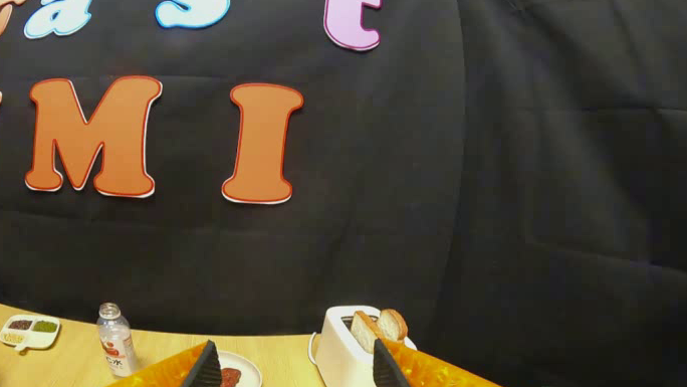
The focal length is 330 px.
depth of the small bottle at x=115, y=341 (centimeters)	39.5
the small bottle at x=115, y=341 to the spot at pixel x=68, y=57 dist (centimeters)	72.3
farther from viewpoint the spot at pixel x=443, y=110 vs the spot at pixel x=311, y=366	spot at pixel x=443, y=110
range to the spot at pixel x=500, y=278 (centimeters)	72.6
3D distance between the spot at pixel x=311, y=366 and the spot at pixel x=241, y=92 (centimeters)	70.1
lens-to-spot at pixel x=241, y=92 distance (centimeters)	67.3
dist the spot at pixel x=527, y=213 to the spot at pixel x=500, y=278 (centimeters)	19.4
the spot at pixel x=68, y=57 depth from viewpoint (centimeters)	49.0
